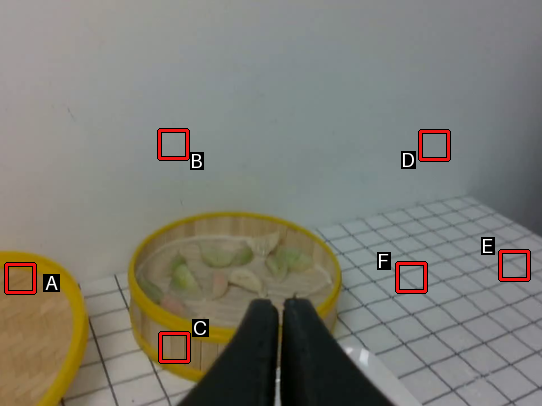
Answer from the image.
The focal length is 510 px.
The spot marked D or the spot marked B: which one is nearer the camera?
the spot marked B
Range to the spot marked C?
54.2 centimetres
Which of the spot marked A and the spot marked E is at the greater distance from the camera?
the spot marked E
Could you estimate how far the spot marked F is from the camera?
76.5 centimetres
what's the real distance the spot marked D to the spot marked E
24.7 centimetres
